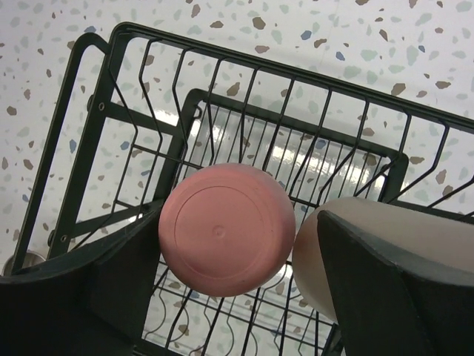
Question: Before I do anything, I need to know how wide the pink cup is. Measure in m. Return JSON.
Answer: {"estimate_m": 0.058}

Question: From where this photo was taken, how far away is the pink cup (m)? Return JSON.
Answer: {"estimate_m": 0.114}

